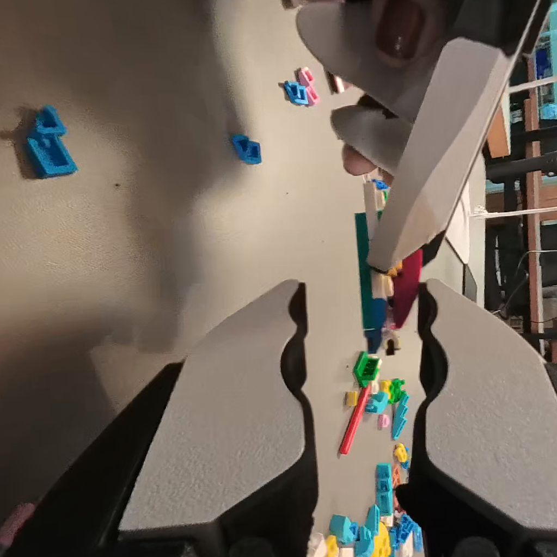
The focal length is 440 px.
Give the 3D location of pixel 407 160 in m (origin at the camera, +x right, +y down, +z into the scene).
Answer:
(0.032, -0.028, 0.102)

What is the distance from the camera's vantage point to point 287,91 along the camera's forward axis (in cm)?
21.4

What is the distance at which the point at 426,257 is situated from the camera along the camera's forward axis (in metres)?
0.157

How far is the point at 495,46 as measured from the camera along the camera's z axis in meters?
0.094

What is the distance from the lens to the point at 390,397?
289mm

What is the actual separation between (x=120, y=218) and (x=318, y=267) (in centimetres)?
11.2

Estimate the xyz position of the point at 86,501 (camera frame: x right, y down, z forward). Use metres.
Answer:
(-0.028, 0.034, 0.071)

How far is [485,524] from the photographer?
58mm

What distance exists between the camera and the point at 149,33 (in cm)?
15.2

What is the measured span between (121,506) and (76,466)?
0.013 m

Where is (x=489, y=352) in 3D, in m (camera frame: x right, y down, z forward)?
(0.047, 0.016, 0.088)

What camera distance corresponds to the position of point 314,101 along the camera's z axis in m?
0.231

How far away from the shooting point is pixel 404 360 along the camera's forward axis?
1.076 ft

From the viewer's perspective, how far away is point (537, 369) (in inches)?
3.20
